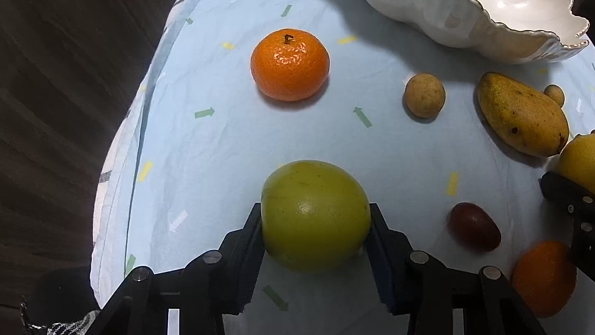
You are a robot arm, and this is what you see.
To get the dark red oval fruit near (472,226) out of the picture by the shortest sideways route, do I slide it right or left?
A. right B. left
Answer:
A
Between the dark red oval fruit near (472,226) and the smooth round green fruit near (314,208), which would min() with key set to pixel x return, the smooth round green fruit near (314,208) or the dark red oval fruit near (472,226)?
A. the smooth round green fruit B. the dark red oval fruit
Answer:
A
